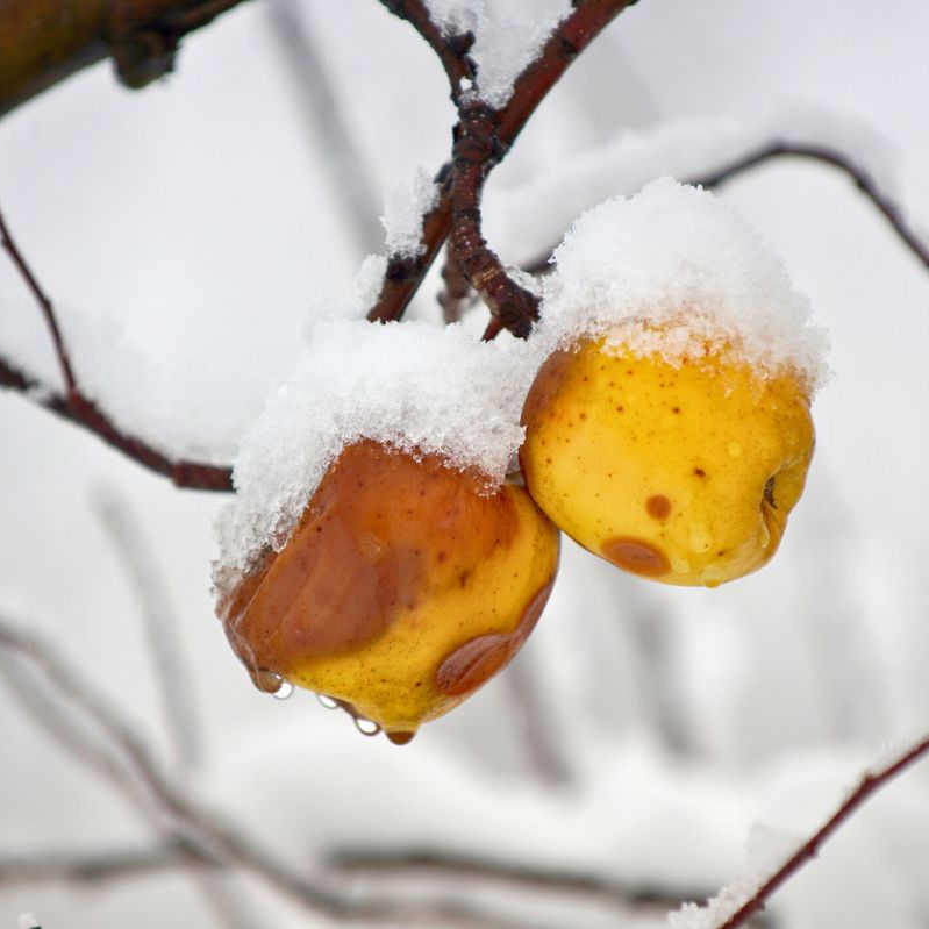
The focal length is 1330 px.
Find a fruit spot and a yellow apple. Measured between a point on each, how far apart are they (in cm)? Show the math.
Fruit spot: at (487, 651), depth ≈ 23.6 cm
Yellow apple: at (397, 588), depth ≈ 22.7 cm
Offset across the image ≈ 2.0 cm
Depth offset = 23.6 - 22.7 = 0.9 cm
Distance = sqrt(offset across the image^2 + depth offset^2) = sqrt(2.0^2 + 0.9^2) = 2.2 cm
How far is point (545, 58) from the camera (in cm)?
23.5
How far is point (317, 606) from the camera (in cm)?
22.7
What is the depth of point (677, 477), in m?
0.223
